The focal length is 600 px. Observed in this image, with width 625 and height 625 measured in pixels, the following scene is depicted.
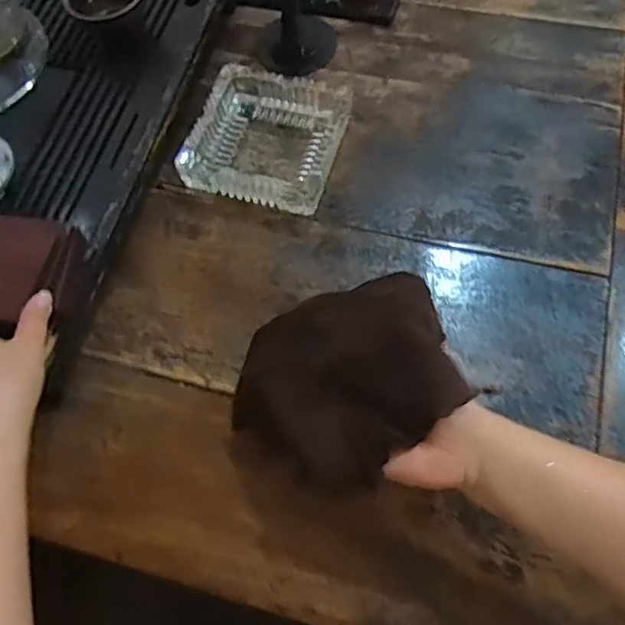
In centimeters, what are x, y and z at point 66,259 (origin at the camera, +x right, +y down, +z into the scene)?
(-21.6, -4.7, 52.5)

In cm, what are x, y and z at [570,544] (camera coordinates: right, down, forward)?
(15.2, 13.7, 35.3)

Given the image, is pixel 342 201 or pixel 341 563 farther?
pixel 342 201

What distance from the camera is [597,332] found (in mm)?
548

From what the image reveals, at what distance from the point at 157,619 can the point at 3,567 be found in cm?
52.2

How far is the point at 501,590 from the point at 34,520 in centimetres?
38.3

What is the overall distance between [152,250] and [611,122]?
1.668ft

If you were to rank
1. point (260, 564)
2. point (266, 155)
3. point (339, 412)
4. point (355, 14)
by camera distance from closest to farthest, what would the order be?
point (339, 412) < point (260, 564) < point (266, 155) < point (355, 14)

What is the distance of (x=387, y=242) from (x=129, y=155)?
0.281 meters

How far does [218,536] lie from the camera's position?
0.496m

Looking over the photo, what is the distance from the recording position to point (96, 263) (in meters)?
0.565

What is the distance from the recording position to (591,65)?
678 millimetres

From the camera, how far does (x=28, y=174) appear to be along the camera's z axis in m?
0.628

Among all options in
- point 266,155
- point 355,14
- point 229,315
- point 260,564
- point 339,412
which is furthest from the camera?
point 355,14

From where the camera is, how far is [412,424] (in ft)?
1.286

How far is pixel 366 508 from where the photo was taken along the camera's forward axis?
0.488 meters

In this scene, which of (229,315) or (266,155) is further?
(266,155)

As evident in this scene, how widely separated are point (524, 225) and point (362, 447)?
318mm

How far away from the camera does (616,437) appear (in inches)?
20.02

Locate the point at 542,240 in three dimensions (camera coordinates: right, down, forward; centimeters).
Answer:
(22.7, -7.1, 58.9)

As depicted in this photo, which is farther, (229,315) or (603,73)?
(603,73)

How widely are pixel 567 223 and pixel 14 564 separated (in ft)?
1.791

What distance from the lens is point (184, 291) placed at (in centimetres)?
59.8
